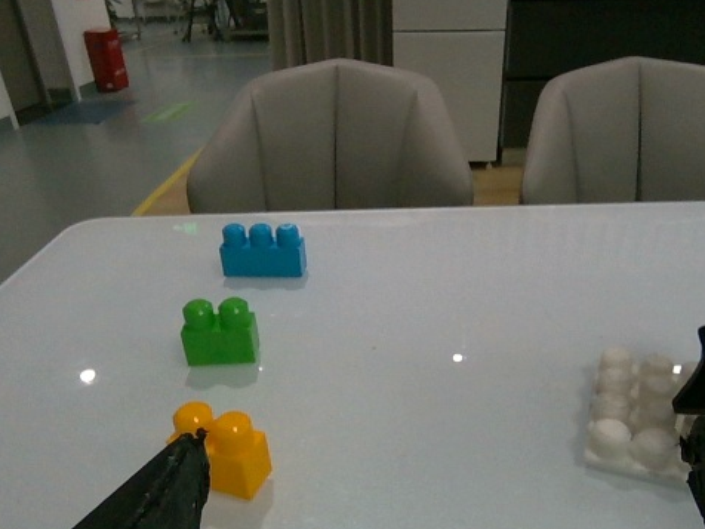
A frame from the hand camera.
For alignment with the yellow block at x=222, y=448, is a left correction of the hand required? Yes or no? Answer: yes
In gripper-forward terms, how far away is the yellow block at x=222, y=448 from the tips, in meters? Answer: ~0.218 m
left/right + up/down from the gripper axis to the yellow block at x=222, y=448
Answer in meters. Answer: left: 0.113 m, down: 0.217 m
